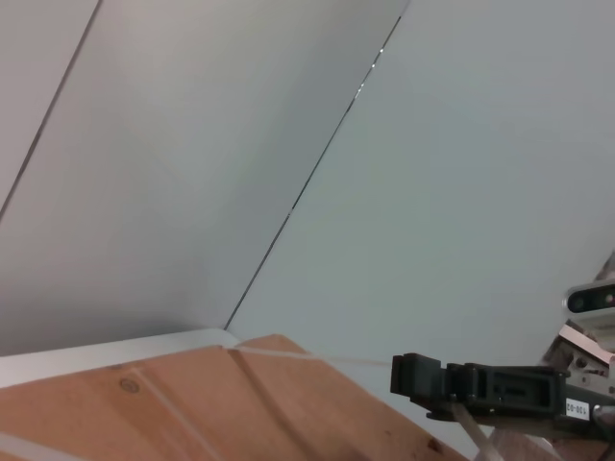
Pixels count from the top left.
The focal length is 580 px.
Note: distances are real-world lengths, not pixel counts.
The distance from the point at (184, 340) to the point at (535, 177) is 20 inches.
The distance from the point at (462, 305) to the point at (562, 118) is 10 inches.
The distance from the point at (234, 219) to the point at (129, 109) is 9 inches.
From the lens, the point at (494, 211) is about 29 inches away.
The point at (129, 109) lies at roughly 26 inches from the camera.
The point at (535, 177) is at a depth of 28 inches.
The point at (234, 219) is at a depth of 32 inches.
